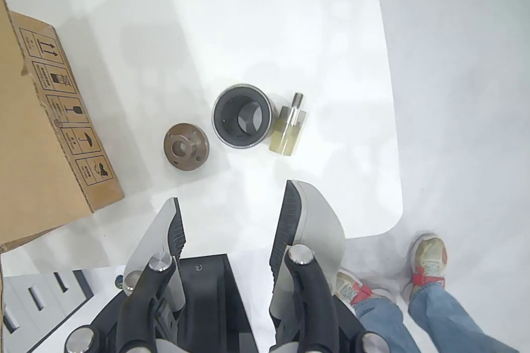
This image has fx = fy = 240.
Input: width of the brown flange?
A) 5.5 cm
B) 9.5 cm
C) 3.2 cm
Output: A
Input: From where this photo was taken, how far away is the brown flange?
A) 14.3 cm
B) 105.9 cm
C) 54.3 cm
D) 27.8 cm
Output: D
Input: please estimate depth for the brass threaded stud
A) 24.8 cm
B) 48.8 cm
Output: A
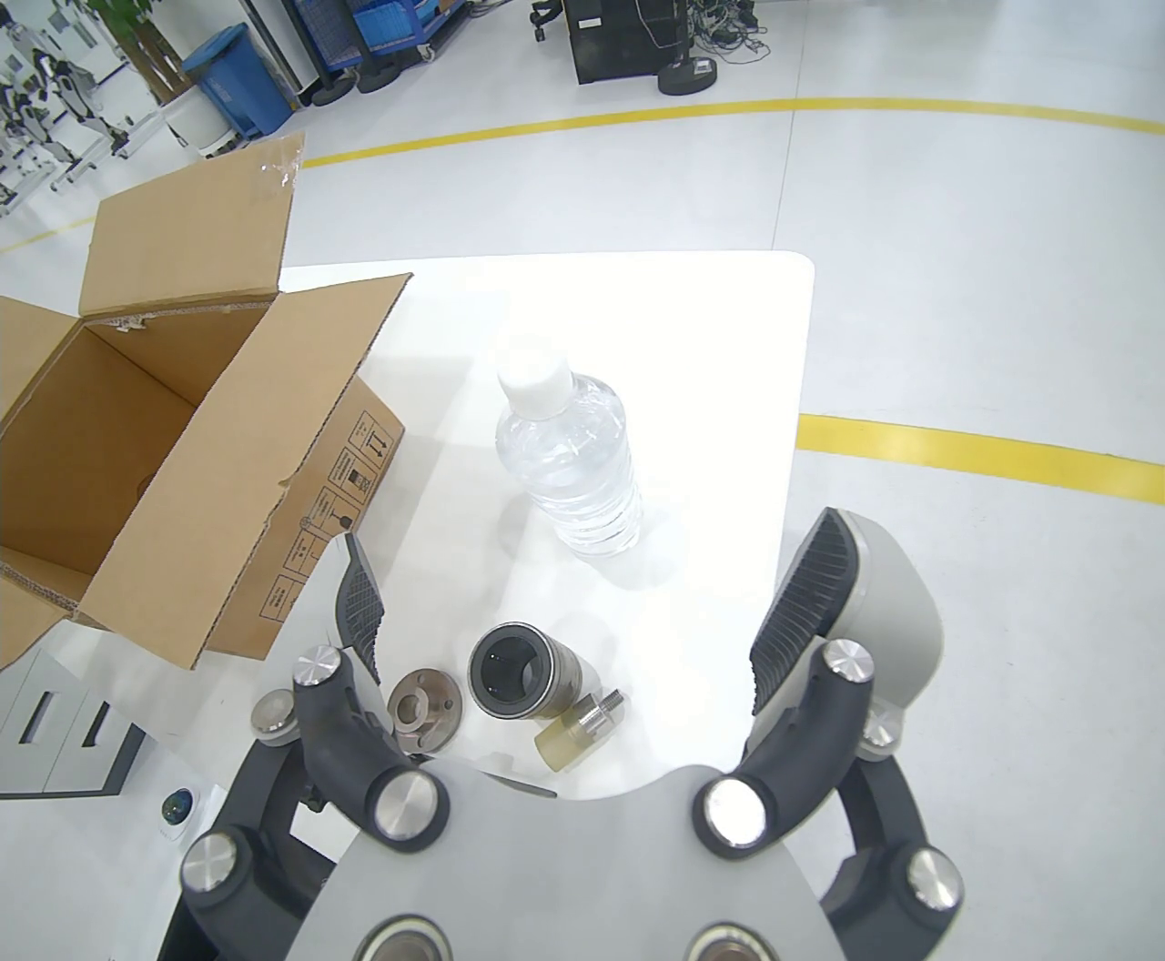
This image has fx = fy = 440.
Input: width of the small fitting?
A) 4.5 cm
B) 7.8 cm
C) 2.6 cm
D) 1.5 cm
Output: C
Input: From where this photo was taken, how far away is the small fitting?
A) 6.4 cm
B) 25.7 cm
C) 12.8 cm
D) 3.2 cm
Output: B
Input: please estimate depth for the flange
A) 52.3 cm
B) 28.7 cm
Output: B
